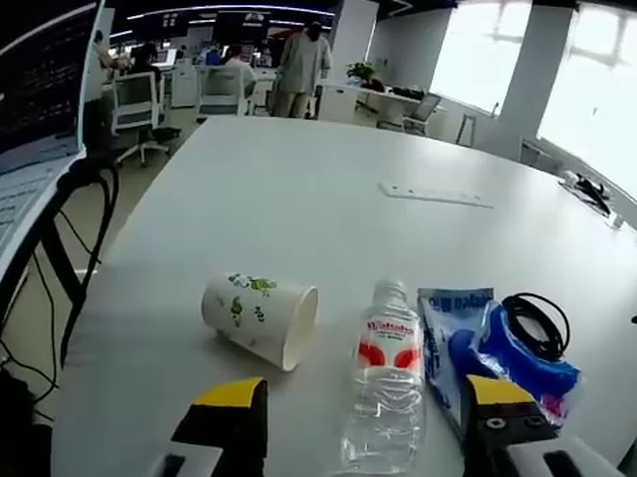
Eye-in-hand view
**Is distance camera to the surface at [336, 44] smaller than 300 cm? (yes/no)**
No

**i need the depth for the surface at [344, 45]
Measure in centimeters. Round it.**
About 467 cm

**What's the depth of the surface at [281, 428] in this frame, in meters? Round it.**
About 0.18 m

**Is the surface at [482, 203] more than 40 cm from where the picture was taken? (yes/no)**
Yes

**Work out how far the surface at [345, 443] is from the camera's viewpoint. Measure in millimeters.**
About 167 mm

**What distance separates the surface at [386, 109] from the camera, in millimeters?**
About 3820 mm

